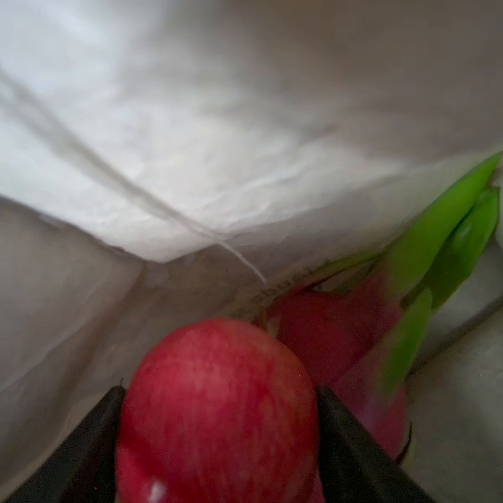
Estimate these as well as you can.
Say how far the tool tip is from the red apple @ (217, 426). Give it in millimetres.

28

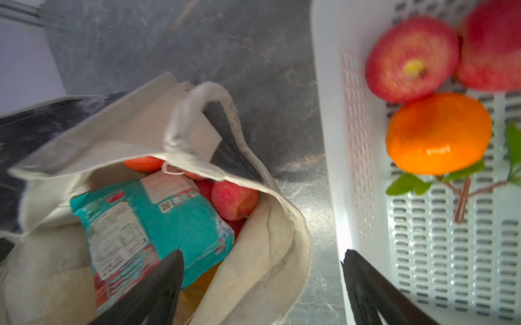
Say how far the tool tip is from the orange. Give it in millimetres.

143

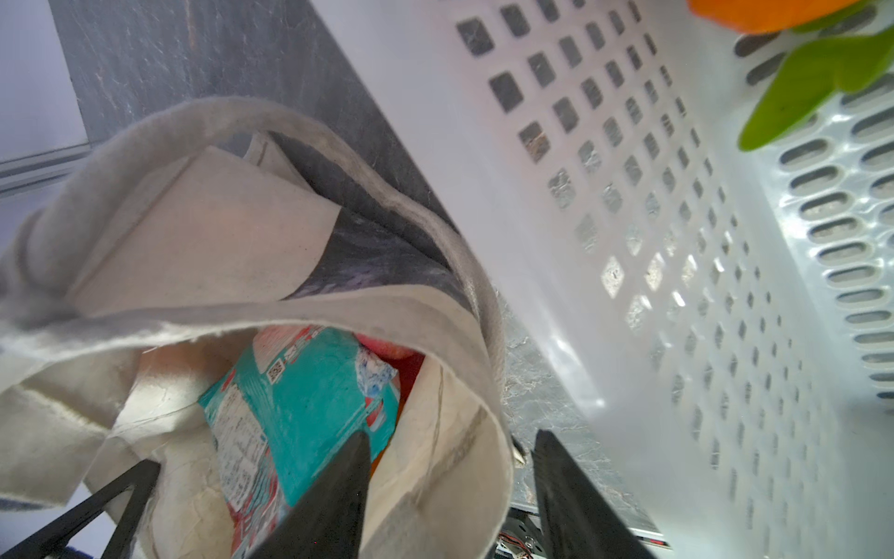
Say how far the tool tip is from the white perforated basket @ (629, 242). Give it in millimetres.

74

